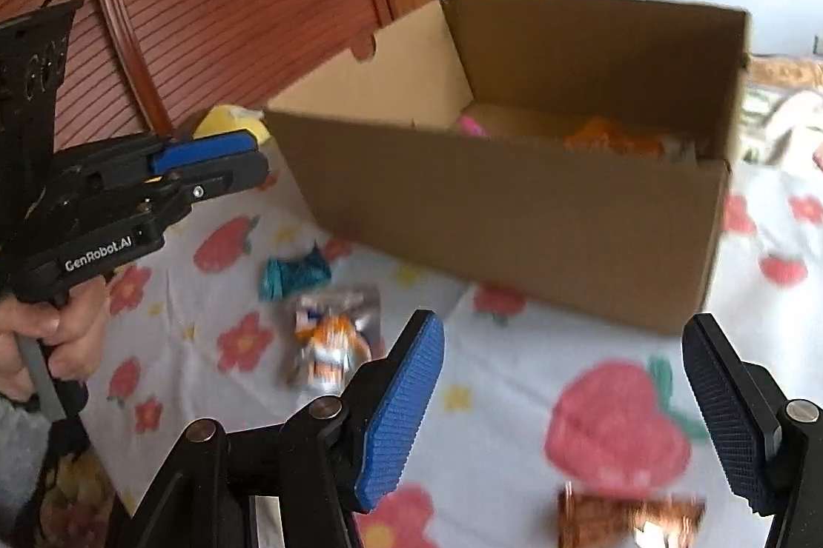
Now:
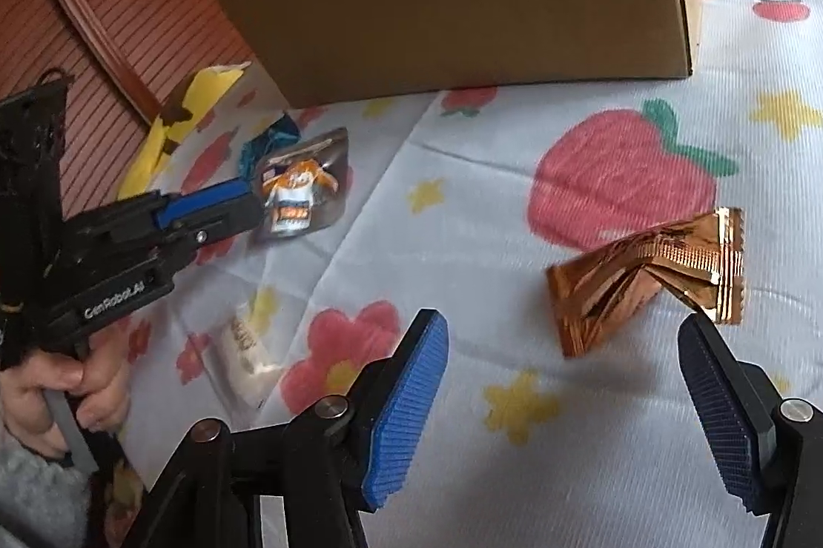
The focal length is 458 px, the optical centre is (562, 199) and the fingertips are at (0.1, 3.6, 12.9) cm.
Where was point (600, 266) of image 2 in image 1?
[599, 512]
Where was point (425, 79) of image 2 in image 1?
[457, 263]
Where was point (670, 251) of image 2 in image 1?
[650, 518]
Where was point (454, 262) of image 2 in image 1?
[478, 468]
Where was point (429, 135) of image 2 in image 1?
[462, 336]
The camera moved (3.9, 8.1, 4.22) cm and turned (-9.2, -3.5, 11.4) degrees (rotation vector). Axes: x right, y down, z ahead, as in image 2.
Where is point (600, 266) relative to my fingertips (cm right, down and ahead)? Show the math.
Same point in image 1: (599, 512)
Lens distortion: too large to triangulate
Estimated depth ≈ 14.0 cm
Right of the camera = (x - centre x) * depth / focal length = (600 - 562) * 14.0 / 458 = 1.2 cm
Down from the camera = (y - centre y) * depth / focal length = (266 - 199) * 14.0 / 458 = 2.0 cm
From the fingertips = (right, down, depth) - fingertips = (1.2, 2.0, 14.0) - (0.1, 3.6, 12.9) = (1.1, -1.6, 1.1) cm
Between the fingers? maybe
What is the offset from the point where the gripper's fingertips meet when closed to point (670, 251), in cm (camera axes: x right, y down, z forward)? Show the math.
Same point in image 1: (650, 518)
Lens distortion: too large to triangulate
Estimated depth ≈ 12.7 cm
Right of the camera = (x - centre x) * depth / focal length = (670 - 562) * 12.7 / 458 = 3.0 cm
Down from the camera = (y - centre y) * depth / focal length = (251 - 199) * 12.7 / 458 = 1.4 cm
From the fingertips = (right, down, depth) - fingertips = (3.0, 1.4, 12.7) - (0.1, 3.6, 12.9) = (2.9, -2.2, -0.2) cm
Between the fingers? no
